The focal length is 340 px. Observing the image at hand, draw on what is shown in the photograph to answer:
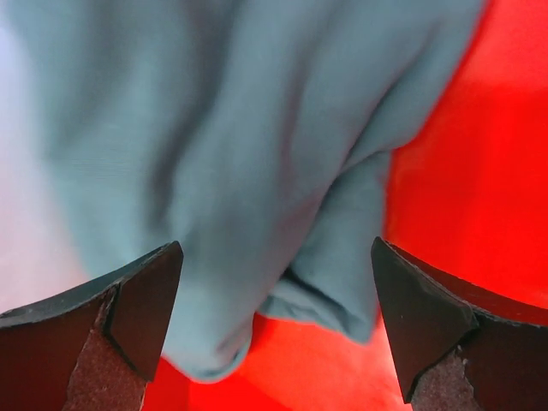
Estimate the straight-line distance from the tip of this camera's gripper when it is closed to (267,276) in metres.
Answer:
0.023

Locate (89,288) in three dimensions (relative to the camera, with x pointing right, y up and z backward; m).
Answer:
(-0.053, -0.023, -0.093)

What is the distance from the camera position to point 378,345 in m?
0.180

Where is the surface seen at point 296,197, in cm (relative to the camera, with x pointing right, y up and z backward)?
(0.8, 0.4, -15.4)

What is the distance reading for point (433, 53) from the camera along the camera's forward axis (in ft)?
0.441

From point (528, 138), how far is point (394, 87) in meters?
0.058

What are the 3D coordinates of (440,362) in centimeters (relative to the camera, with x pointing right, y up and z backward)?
(4.2, -4.1, -8.6)

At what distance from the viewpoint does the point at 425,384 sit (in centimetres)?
9.6

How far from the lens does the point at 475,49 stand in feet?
0.461

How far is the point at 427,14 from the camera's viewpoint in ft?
0.422

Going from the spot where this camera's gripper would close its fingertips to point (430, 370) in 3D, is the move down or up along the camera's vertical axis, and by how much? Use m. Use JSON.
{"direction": "down", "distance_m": 0.027}

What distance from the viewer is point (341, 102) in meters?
0.140

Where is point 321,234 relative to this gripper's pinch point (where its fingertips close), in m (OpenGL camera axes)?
(0.023, 0.005, -0.023)

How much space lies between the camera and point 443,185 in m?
0.154

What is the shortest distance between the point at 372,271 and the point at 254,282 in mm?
58

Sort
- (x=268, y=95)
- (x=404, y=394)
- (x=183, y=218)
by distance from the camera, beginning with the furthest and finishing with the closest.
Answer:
(x=183, y=218)
(x=268, y=95)
(x=404, y=394)

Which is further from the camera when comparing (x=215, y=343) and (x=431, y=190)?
(x=215, y=343)

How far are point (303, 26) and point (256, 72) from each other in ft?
0.083

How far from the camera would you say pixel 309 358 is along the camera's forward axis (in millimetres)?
206

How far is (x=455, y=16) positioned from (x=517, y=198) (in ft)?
0.255

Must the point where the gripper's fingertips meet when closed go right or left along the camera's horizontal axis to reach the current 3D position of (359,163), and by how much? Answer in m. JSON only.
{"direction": "right", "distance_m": 0.040}

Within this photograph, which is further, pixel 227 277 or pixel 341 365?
pixel 341 365

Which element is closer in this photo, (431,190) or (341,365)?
(431,190)

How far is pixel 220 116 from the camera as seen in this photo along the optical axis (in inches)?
5.79

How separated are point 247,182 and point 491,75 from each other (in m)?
0.112

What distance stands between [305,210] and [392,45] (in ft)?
0.256

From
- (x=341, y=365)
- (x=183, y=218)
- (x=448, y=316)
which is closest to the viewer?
(x=448, y=316)
